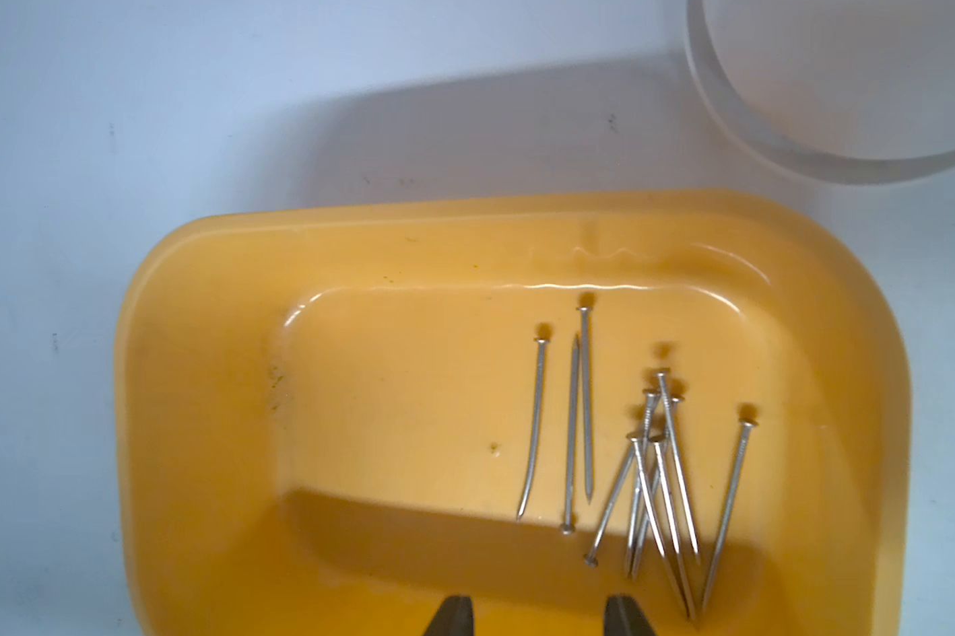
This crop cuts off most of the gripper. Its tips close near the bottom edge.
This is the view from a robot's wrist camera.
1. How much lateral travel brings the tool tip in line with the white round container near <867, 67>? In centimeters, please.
Around 10.8 centimetres right.
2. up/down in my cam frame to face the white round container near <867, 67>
Head up to aim at the white round container near <867, 67>.
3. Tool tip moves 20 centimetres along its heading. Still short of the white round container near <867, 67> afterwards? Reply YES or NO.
NO
